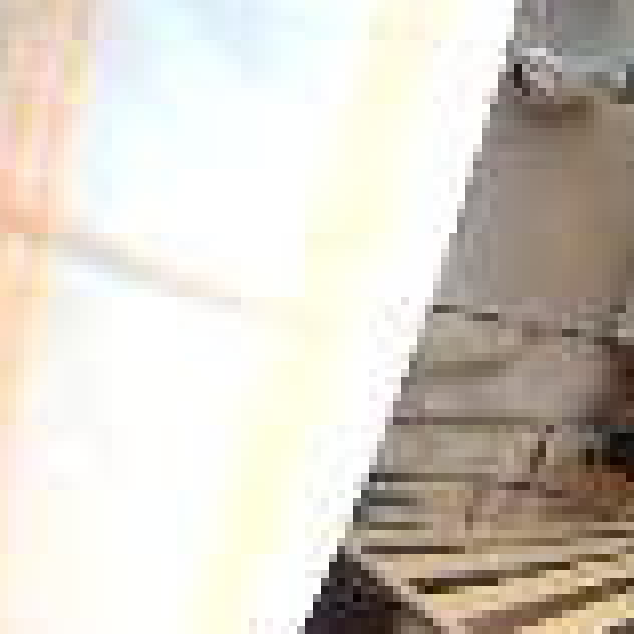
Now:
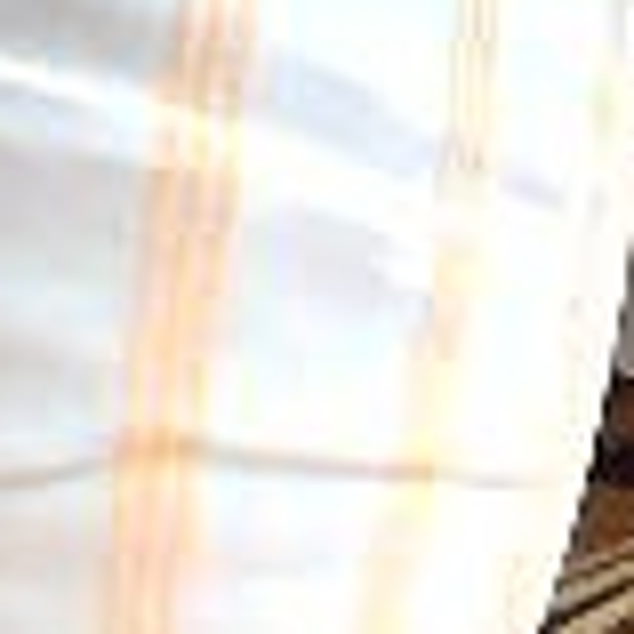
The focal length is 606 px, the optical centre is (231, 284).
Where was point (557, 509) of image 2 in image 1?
[352, 386]
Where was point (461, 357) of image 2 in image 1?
[99, 58]
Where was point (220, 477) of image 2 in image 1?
out of view
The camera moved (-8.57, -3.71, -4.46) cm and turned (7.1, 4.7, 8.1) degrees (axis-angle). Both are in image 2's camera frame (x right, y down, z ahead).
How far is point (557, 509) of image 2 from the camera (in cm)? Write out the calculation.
Match in image 1: (352, 386)
Lens distortion: too large to triangulate
Depth ≈ 17.5 cm
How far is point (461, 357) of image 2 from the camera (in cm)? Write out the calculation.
Match in image 1: (99, 58)
Lens distortion: too large to triangulate
Depth ≈ 13.6 cm
